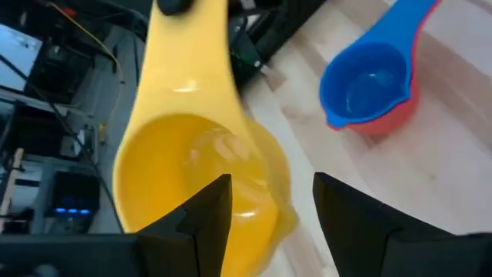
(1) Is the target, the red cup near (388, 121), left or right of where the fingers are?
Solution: Right
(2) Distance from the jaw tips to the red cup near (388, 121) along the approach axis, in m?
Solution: 0.122 m
